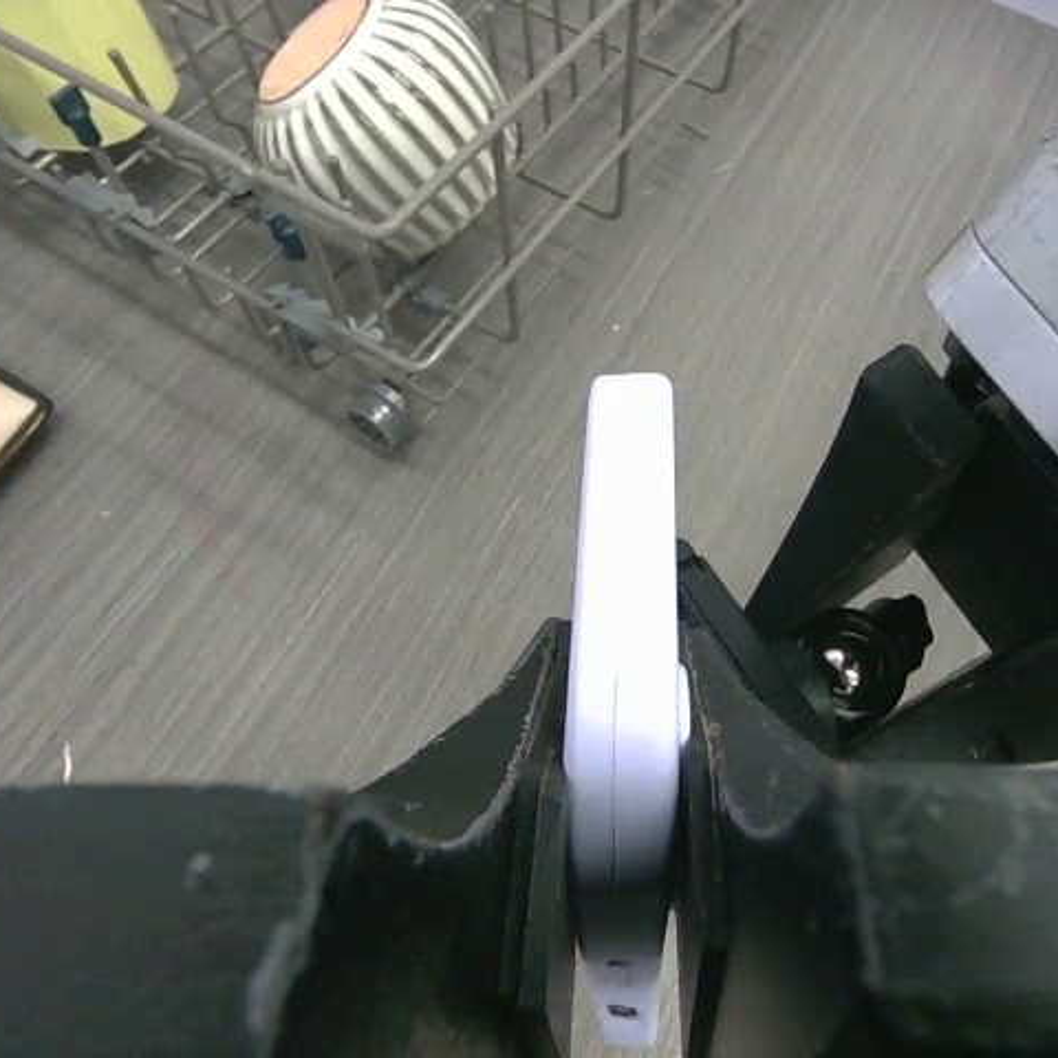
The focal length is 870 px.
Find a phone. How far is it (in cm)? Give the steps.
Location: (622, 640)
Edge pixels: (567, 704), (677, 711)
Apparent size = √((677 - 567)² + (711 - 704)²) = 110 px
Real size ≈ 1.3 cm
Depth = focal length × real size / apparent size = 870 × 1.3 / 110 = 10.3 cm
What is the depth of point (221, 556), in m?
0.373
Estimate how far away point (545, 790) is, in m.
0.080
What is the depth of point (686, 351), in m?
0.438
